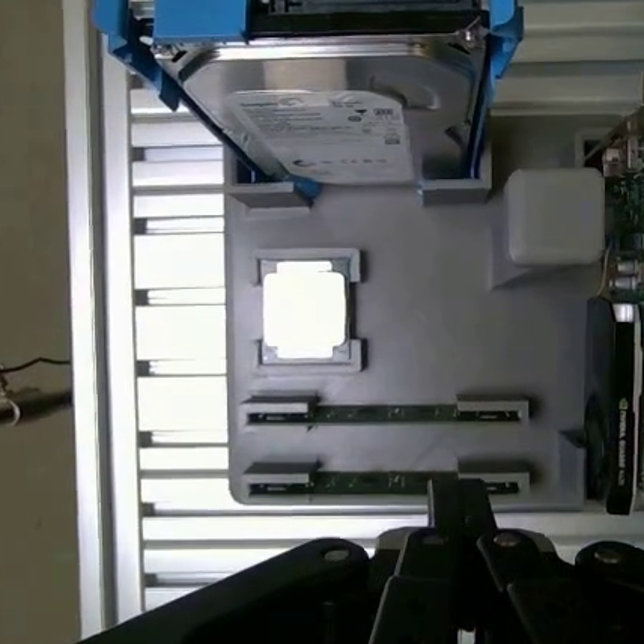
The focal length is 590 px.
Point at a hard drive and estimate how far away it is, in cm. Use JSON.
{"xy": [328, 125], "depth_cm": 22.7}
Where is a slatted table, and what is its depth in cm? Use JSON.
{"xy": [172, 548], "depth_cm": 33.2}
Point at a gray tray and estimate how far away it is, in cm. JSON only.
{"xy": [413, 339], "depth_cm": 31.6}
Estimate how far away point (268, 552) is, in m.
0.330
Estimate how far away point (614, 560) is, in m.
0.103
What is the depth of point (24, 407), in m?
0.520
